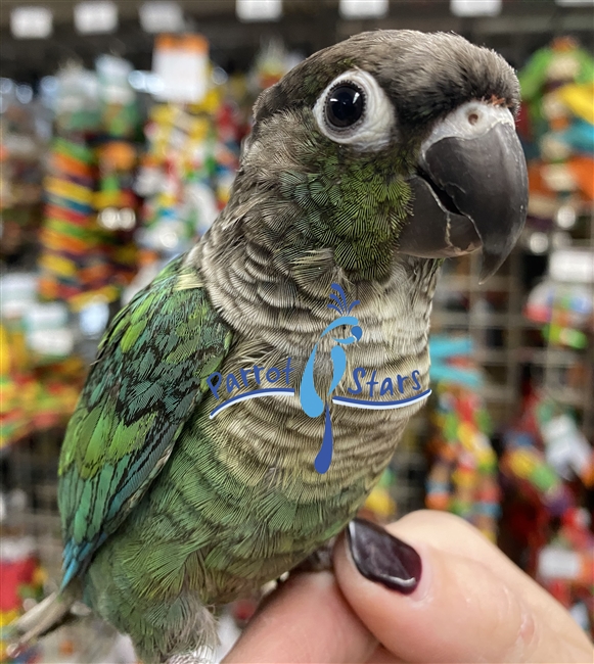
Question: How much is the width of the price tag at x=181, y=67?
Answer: 2.3 in

